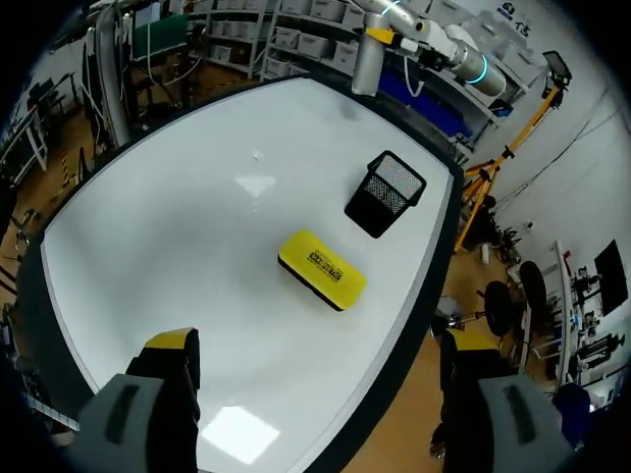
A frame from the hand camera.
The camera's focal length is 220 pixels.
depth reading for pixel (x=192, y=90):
1.424 m
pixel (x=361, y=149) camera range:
0.439 m
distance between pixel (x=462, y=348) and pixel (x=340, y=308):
0.187 m
